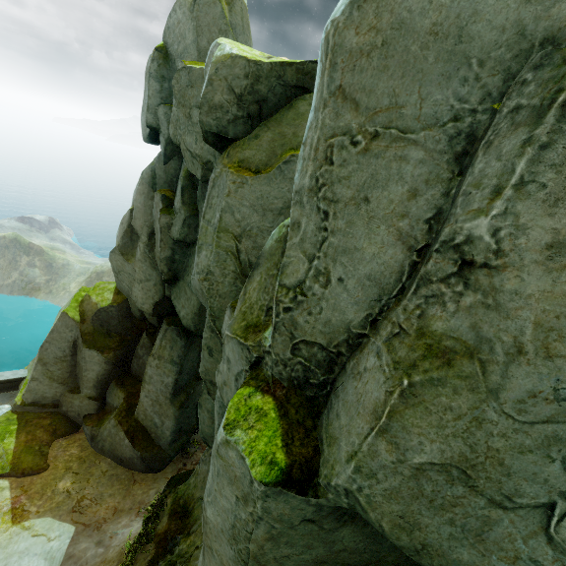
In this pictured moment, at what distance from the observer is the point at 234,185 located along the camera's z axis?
5.64m

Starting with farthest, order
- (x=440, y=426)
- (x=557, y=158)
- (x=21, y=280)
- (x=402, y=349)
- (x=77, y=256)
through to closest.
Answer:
(x=77, y=256) > (x=21, y=280) > (x=402, y=349) > (x=440, y=426) > (x=557, y=158)

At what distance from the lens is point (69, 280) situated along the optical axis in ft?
153

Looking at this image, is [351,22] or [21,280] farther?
[21,280]

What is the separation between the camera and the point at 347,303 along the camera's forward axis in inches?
106

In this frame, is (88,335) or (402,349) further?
(88,335)

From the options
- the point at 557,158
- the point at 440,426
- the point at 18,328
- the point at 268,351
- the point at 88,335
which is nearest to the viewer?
the point at 557,158

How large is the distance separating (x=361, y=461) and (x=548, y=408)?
1.15m

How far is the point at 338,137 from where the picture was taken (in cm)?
253

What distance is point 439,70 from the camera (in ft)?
7.18

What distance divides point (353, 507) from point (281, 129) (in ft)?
19.5

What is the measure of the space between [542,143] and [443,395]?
153cm

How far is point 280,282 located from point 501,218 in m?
1.77

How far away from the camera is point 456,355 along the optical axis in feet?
6.69

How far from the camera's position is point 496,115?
2011mm

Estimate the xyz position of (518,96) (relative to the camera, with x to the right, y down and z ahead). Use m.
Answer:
(1.40, -1.11, 1.90)

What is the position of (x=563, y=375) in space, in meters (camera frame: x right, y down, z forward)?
(1.53, 0.50, 1.76)

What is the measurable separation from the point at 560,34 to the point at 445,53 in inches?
24.1

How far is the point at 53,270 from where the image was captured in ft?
153

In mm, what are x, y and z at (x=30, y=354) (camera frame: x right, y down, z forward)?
(-30944, 8769, 37863)

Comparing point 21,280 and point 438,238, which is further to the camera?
point 21,280

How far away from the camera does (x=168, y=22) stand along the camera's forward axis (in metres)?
11.2

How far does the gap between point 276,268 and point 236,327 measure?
800 millimetres
